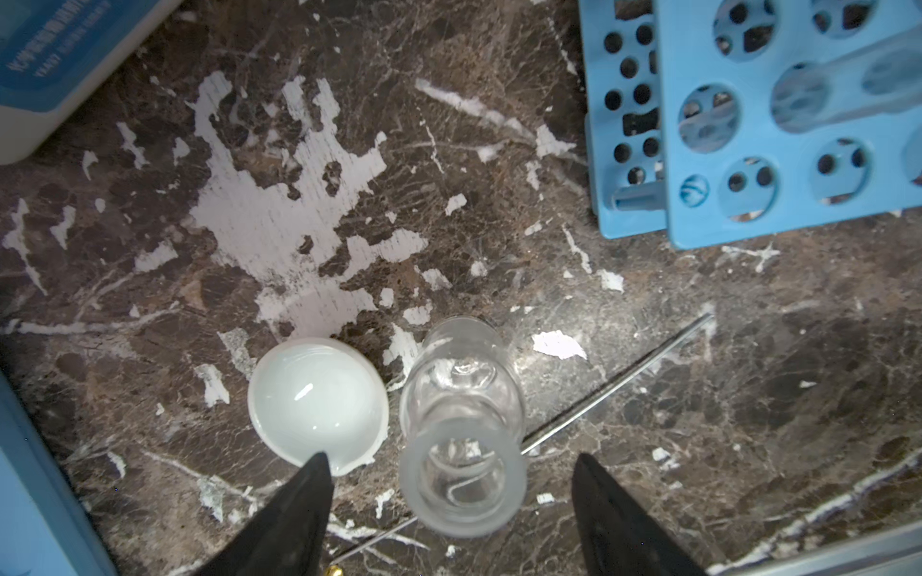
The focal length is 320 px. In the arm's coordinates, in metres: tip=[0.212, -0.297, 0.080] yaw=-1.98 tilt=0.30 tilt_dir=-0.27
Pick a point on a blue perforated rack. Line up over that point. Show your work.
Blue perforated rack: at (788, 149)
Where the gripper would land: (447, 474)
Offset right in the image ≈ 0.092 m
Offset up in the image ≈ 0.085 m
Image right, in the arm's axes = (cos(yaw), sin(yaw)) = (cos(-1.98), sin(-1.98)) = (-0.398, -0.917)
Image up, in the arm's axes = (-sin(yaw), cos(yaw)) = (0.917, -0.398)
Move = offset right × image right + offset up × image up = 0.092 × (-0.398, -0.917) + 0.085 × (0.917, -0.398) = (0.041, -0.118) m
Target = tip + move = (0.212, -0.297) + (0.041, -0.118) = (0.253, -0.415) m
Length of the move = √(0.041² + (-0.118)²) = 0.125 m
Lined up to begin with (within 0.02 m)? 0.125 ≥ 0.02, so no
